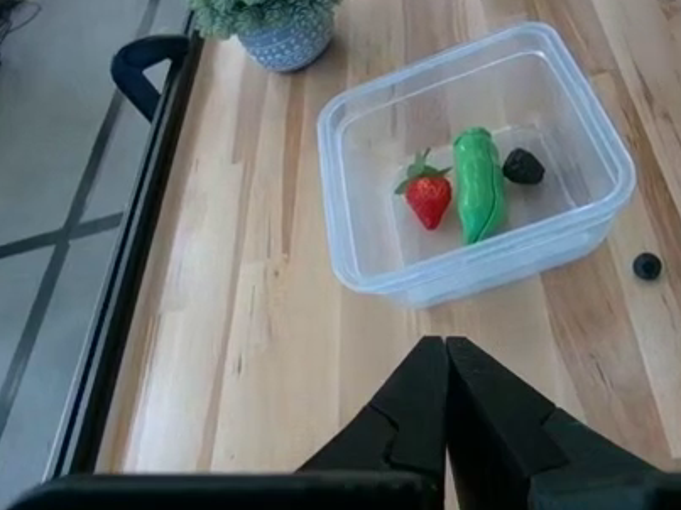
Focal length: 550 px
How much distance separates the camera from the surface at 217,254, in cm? 45.0 centimeters, roughly.
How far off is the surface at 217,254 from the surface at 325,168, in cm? Somewhere around 14.0 centimeters.
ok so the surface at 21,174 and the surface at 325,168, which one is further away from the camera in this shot The surface at 21,174 is further.
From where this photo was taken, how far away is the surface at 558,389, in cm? 27.9 centimeters or so.
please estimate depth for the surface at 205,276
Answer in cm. Somewhere near 44.1 centimeters.
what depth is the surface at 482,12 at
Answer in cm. 47.9 centimeters, roughly.
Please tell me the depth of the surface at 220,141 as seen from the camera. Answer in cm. Its depth is about 53.5 centimeters.
